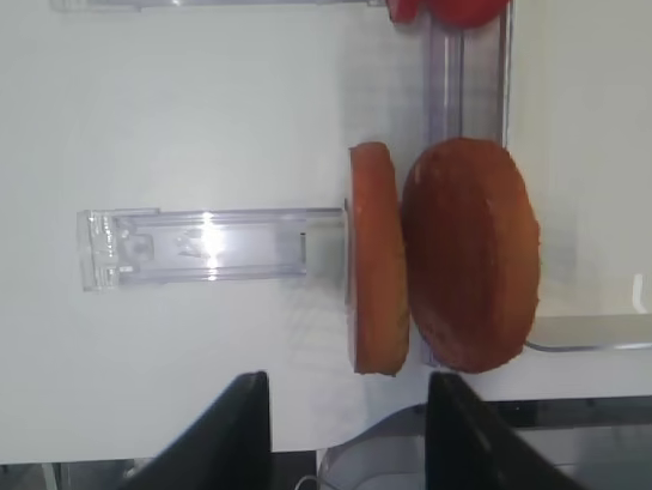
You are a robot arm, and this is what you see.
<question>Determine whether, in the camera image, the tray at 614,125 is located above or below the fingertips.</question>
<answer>Above.</answer>
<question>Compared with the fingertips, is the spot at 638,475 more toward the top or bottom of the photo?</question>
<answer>Bottom.</answer>
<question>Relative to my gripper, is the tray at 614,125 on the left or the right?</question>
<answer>Right.</answer>
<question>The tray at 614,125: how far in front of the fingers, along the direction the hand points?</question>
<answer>0.187 metres.</answer>
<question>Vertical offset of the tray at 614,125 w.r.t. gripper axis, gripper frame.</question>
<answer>Up 0.026 metres.</answer>
